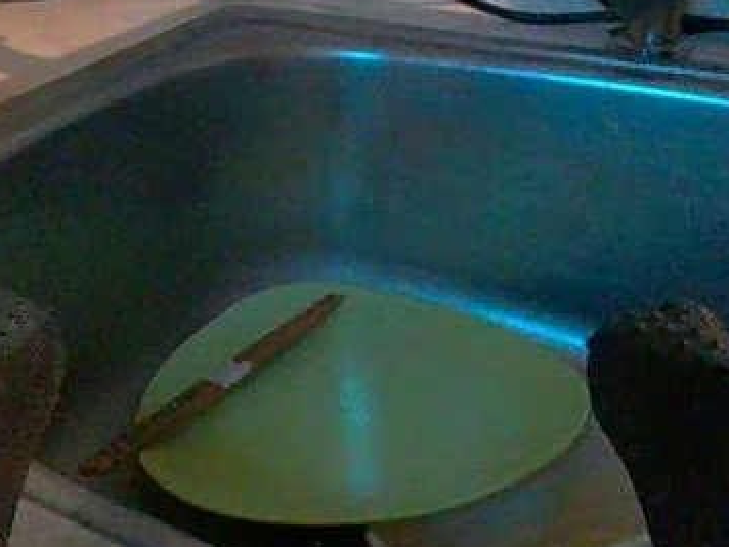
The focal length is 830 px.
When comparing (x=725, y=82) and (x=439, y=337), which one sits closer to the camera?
(x=725, y=82)

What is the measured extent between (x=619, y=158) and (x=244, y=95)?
209 millimetres

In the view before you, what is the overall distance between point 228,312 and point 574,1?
11.02 inches

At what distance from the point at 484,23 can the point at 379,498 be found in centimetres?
29.6

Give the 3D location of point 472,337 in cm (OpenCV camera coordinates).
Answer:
(6.1, 3.7, 48.6)

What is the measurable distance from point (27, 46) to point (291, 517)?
319mm

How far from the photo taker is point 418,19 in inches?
20.32

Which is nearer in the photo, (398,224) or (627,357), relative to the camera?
(627,357)

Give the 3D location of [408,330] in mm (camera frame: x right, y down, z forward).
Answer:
(25, 34, 491)

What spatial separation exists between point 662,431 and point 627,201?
38.1 centimetres

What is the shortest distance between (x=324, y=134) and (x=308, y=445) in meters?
0.187

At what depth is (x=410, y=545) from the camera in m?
0.348

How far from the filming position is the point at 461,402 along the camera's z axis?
1.433 ft

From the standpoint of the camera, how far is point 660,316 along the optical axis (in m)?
0.095

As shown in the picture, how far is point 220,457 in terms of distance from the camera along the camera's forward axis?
40.1 centimetres

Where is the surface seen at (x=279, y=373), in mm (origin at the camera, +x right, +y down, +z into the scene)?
(-48, 56, 460)

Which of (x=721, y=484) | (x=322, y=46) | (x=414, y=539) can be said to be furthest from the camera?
(x=322, y=46)

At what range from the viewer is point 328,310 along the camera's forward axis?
1.656 ft

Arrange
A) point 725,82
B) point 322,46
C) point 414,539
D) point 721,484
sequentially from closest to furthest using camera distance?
point 721,484
point 414,539
point 725,82
point 322,46

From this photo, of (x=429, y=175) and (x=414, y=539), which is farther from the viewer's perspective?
(x=429, y=175)

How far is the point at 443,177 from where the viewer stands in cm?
49.1

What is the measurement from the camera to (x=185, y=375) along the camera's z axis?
455mm

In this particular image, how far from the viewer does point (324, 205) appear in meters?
0.512
